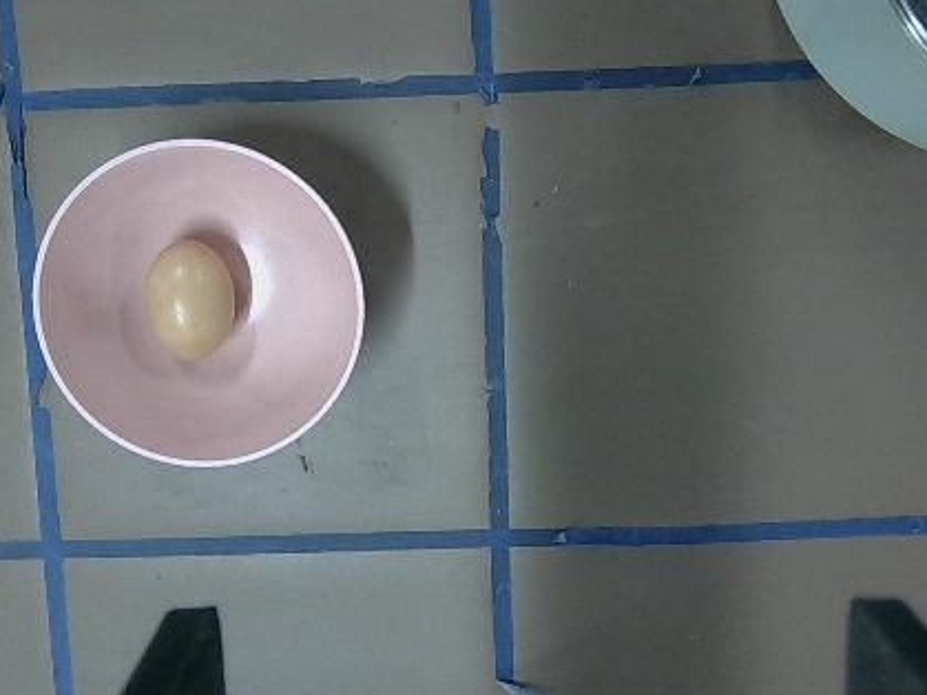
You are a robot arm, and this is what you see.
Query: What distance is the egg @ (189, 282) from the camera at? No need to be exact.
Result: 49cm.
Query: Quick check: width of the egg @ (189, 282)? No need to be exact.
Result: 4cm.
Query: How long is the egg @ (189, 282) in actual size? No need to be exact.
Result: 6cm.
